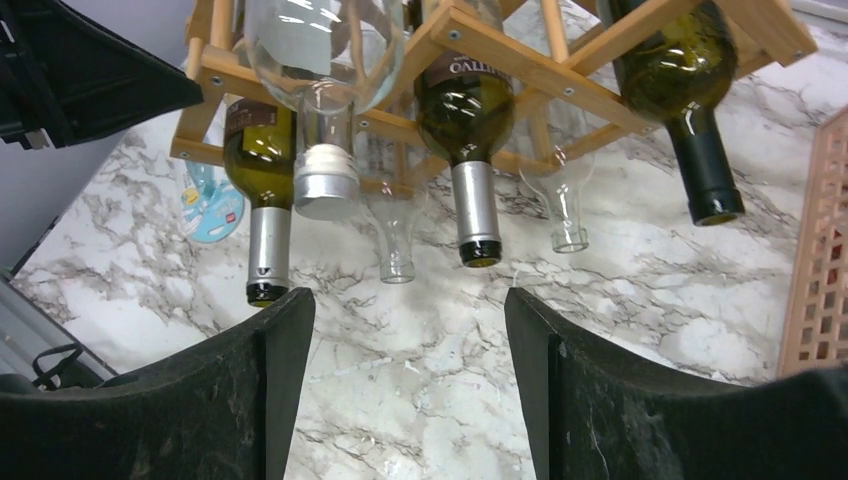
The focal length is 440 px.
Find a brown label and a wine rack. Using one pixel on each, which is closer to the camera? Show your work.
Brown label: at (248, 112), depth ~ 31.0 cm
Wine rack: at (772, 39), depth ~ 24.8 cm
Depths: 24.8 < 31.0
Closer to the camera: wine rack
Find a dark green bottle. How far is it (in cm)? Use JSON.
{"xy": [675, 70], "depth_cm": 28.1}
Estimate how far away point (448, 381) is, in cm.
41.4
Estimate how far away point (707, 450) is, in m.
0.05
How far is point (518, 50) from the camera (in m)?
0.27
